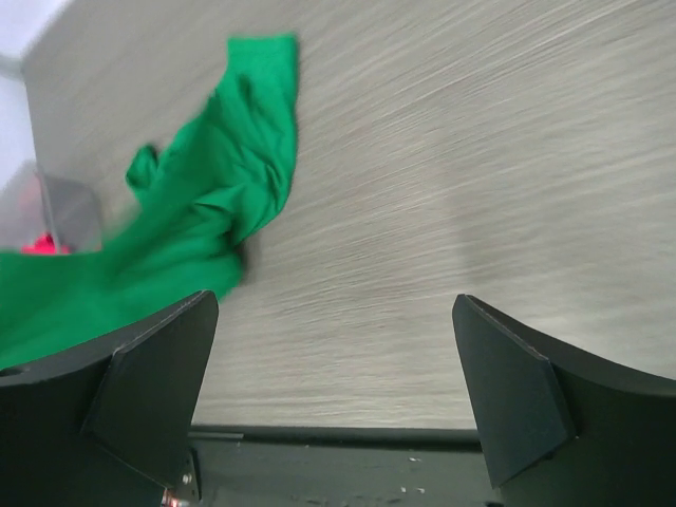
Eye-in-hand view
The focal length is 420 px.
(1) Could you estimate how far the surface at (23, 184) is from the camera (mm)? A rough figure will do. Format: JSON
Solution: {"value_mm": 653}
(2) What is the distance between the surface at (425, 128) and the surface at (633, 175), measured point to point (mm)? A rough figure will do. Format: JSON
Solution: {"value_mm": 157}
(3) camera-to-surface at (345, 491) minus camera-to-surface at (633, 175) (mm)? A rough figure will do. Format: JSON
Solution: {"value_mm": 137}
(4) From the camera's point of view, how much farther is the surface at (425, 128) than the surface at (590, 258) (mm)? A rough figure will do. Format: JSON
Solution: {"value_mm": 61}
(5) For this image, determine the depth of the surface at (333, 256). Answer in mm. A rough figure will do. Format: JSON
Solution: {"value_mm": 411}
